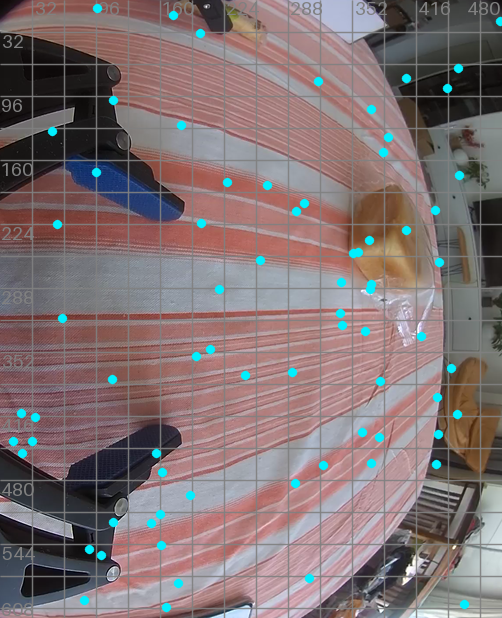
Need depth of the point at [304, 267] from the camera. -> Looks like 0.168 m.
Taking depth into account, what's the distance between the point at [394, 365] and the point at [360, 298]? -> Somewhere around 0.100 m.
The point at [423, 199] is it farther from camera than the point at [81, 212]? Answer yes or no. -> yes
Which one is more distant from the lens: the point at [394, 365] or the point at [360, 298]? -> Farther: the point at [394, 365]
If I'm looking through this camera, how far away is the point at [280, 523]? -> I'd say 0.148 m.
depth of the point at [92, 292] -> It's about 0.095 m away.
